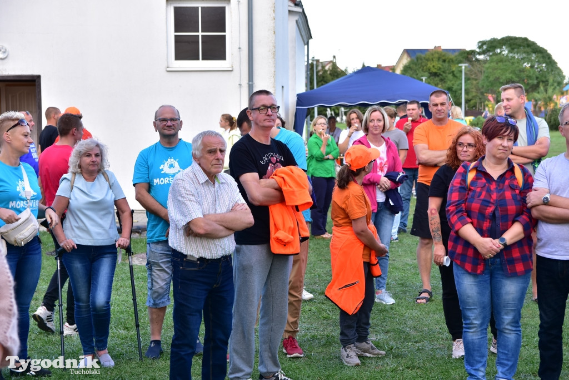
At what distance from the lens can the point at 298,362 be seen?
17.1 ft

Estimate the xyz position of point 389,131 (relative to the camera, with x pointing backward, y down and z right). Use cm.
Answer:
(-992, -99, 176)

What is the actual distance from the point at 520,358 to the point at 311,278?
3.56m

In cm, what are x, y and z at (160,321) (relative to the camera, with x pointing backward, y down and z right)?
(-531, 119, -112)

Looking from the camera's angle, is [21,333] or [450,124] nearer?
[21,333]

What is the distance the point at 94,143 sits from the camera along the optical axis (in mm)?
5004

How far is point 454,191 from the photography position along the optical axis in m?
4.38

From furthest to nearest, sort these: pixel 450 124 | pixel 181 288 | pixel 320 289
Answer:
pixel 320 289, pixel 450 124, pixel 181 288

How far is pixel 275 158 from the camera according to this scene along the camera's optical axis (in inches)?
176

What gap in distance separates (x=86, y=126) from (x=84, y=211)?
27.6 ft

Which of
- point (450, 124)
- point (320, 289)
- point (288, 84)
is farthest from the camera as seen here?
point (288, 84)

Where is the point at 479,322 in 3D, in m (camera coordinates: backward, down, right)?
(-4.30, 0.97, 1.42)

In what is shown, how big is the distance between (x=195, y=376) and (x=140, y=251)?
17.0 ft

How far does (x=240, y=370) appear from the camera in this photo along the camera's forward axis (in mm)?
4402

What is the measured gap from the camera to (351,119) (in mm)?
11297

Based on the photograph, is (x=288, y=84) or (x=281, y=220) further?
(x=288, y=84)

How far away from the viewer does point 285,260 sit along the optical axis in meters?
4.50

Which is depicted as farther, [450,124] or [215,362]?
[450,124]

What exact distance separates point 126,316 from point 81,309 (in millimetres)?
1562

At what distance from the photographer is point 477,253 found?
4.23m

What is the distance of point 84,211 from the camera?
498cm

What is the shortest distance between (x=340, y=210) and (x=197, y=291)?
1686 mm

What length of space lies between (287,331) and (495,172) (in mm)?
2372
